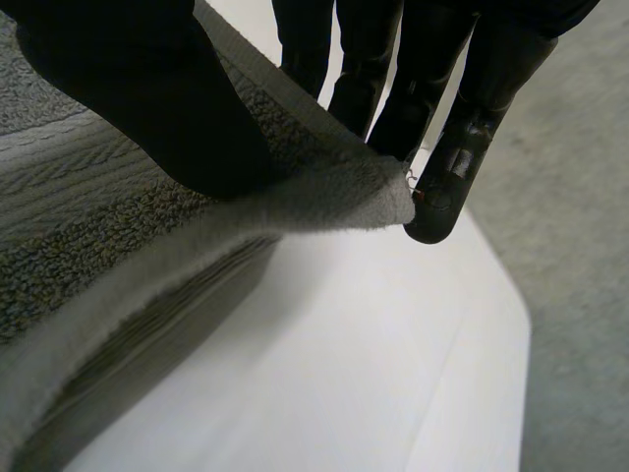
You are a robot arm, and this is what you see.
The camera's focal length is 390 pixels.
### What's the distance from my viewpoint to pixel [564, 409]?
~0.613 m.

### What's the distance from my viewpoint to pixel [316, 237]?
~0.274 m.

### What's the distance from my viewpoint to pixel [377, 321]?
~0.283 m.

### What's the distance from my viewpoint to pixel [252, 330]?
~0.203 m.

